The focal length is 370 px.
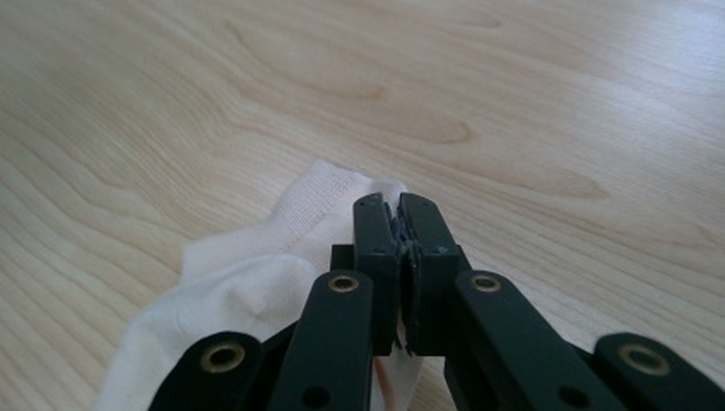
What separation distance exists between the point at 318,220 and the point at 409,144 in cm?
5.1

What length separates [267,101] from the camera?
16.5 centimetres

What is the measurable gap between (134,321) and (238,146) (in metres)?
0.075

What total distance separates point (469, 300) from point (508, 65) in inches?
5.08

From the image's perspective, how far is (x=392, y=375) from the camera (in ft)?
0.282

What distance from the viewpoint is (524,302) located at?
0.065 meters

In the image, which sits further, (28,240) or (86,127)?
(86,127)

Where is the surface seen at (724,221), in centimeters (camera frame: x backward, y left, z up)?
(-12.0, -11.8, -0.5)

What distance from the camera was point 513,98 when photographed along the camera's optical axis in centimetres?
15.1

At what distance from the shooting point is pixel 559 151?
0.138 m

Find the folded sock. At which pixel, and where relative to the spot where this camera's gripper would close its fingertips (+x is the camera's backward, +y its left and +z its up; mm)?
(257, 274), offset (16, 36, -12)

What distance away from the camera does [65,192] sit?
6.09 inches

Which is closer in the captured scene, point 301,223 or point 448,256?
point 448,256

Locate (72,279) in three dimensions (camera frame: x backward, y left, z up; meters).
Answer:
(-0.136, 0.107, -0.028)

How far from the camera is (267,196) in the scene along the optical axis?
0.469 feet

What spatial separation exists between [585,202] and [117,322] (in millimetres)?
167

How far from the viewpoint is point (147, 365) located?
0.314 ft

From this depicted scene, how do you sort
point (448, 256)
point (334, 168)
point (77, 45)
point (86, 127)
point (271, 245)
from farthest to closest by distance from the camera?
point (77, 45) → point (86, 127) → point (334, 168) → point (271, 245) → point (448, 256)
